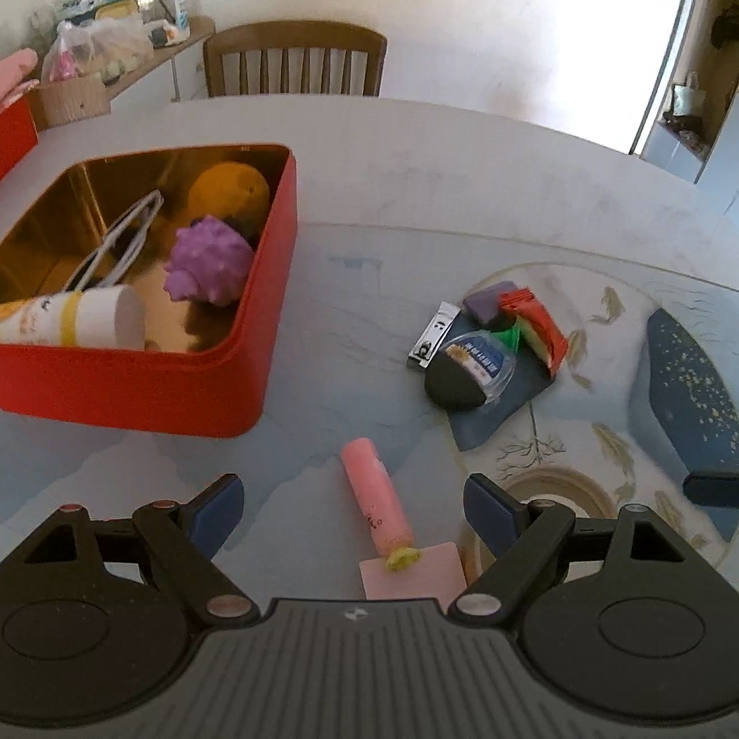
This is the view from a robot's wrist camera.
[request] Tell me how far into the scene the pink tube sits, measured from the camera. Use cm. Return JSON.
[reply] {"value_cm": 16.2}
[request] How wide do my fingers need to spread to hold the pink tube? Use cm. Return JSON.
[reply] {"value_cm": 1.6}
